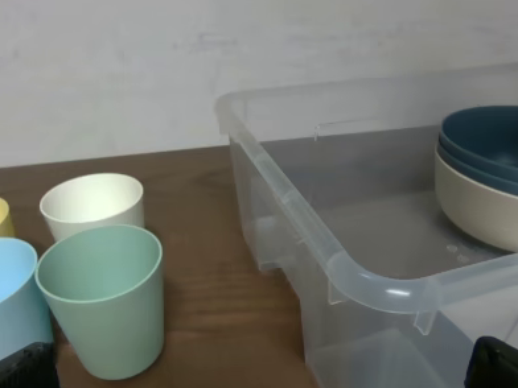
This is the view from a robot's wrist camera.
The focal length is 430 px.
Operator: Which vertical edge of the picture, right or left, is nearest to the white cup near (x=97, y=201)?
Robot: left
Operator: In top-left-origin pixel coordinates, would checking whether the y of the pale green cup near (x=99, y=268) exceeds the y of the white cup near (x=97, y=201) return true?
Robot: yes
